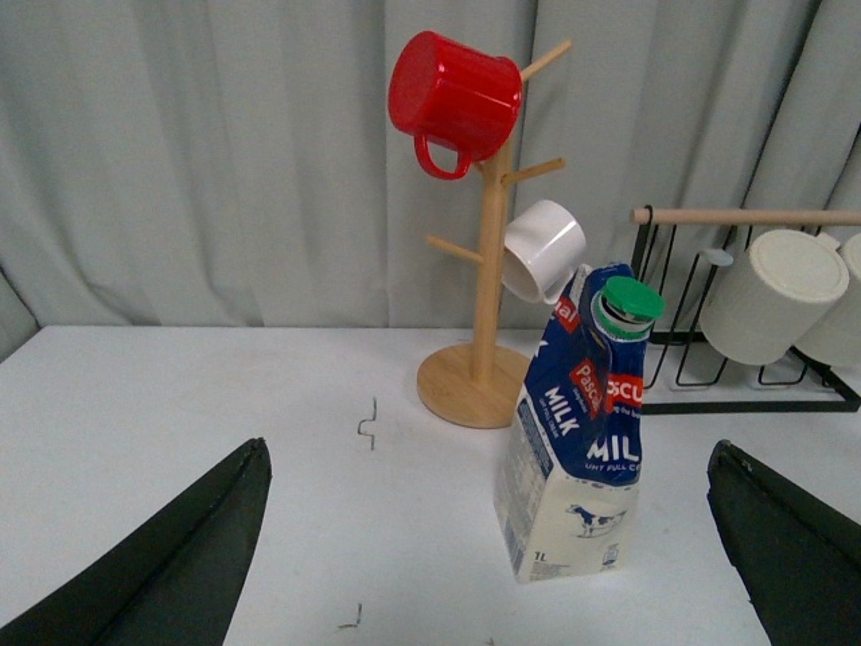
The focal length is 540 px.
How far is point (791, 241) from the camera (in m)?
0.441
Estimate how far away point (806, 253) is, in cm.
43.3
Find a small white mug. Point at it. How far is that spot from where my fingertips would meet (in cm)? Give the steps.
Where the fingertips would meet: at (477, 444), depth ≈ 10.2 cm
Small white mug: at (790, 276), depth ≈ 41.7 cm
Forward = object depth − fingertip depth = 41.7 − 10.2 = 31.5 cm
Right of the fingertips ≈ 27.3 cm
Down from the fingertips ≈ -6.4 cm
Total distance = √(forward² + right² + down²) = √(31.5² + 27.3² + (-6.4)²) = 42.2 cm
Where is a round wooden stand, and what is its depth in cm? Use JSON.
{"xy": [462, 400], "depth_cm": 50.8}
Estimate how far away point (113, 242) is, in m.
0.558
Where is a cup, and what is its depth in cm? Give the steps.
Location: (455, 97)
Edges: (427, 171), (470, 49)
Span in pixels = √((470 − 427)² + (171 − 49)²) = 129 px
Actual span ≈ 8.2 cm
Depth = focal length × actual span ÷ span in pixels = 540 × 8.2 ÷ 129 = 34.3 cm
